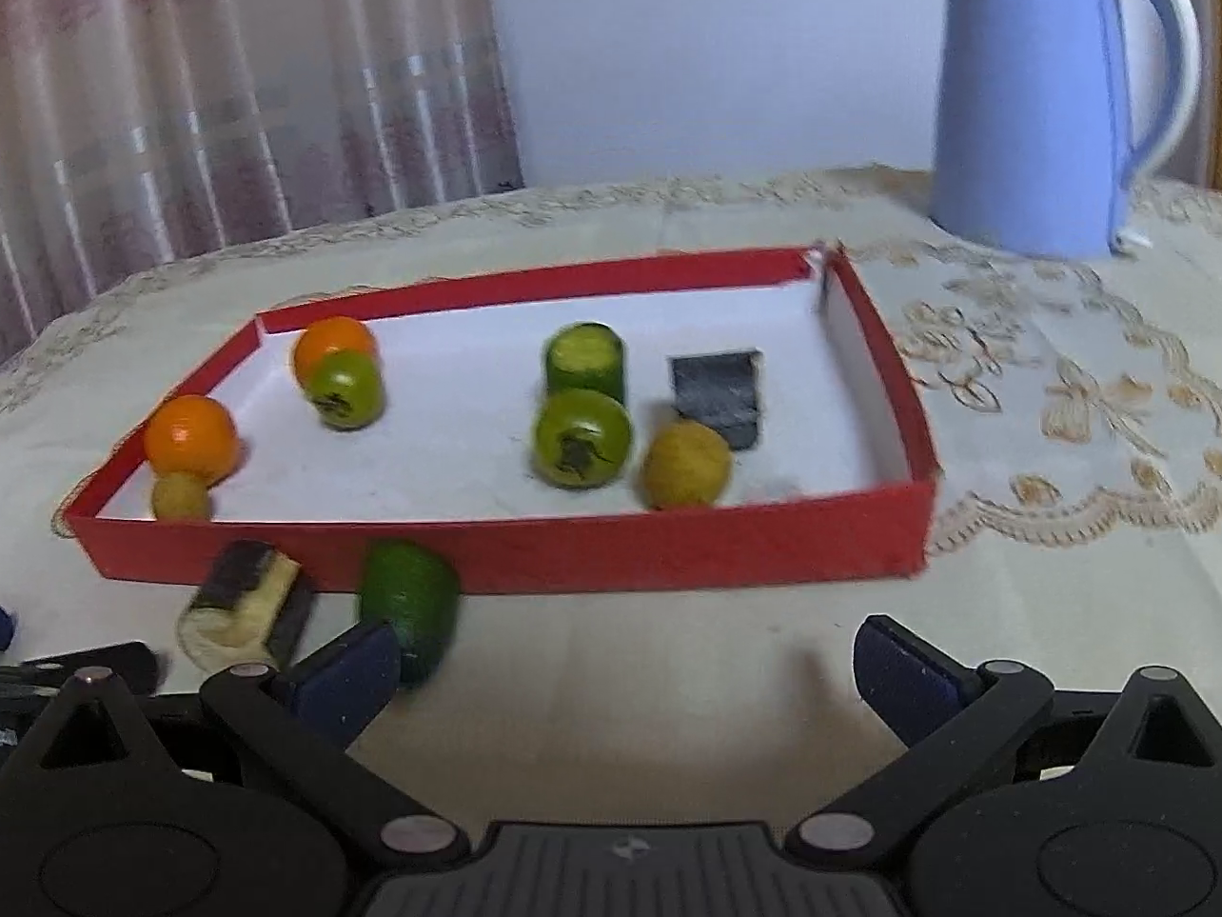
From the camera's view, a person staring at the green round fruit at 584,432 hears 'look at the blue kettle'. Which way do they turn, right or left?
Options: left | right
right
Tapping the blue kettle on its left edge sends it which way, away from the centre or toward the centre of the image?
Options: away from the centre | toward the centre
away from the centre
Is `depth(the green round fruit at 584,432) - depth(the blue kettle)` positive or negative?
Options: negative | positive
negative
Which of the blue kettle or the green round fruit at 584,432 leaves more empty space between itself and the top of the image?
Options: the blue kettle | the green round fruit
the green round fruit
